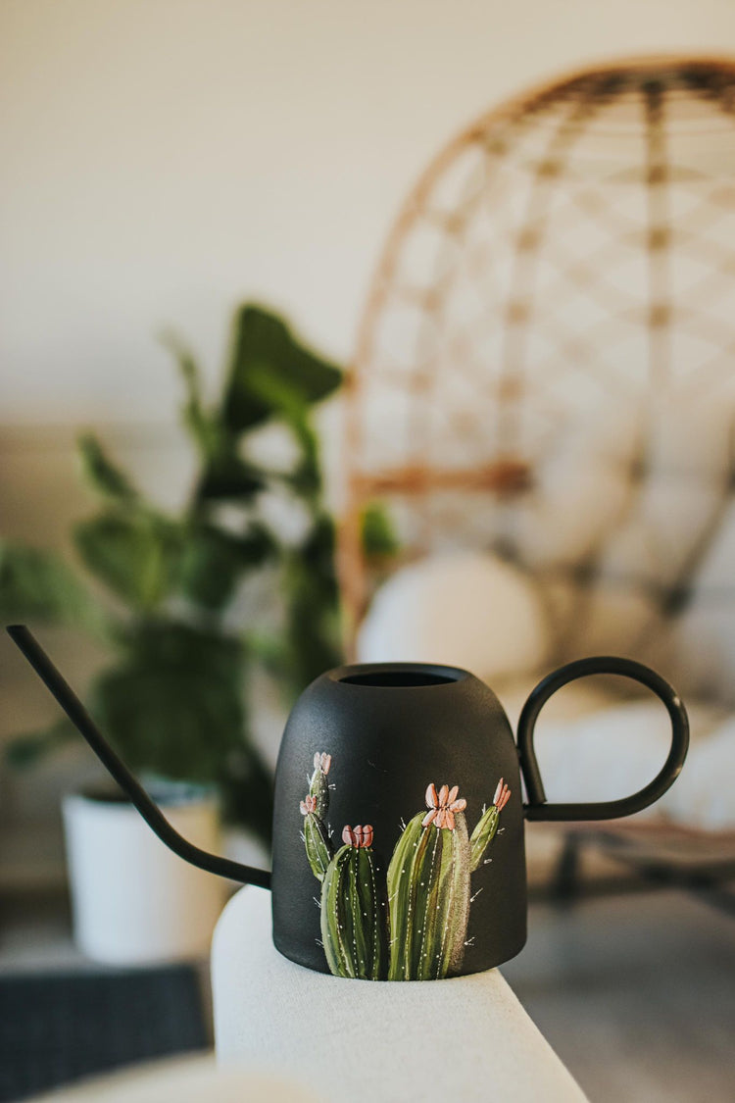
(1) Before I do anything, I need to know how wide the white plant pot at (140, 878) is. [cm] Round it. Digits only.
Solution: 21
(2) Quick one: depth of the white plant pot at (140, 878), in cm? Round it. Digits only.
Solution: 241
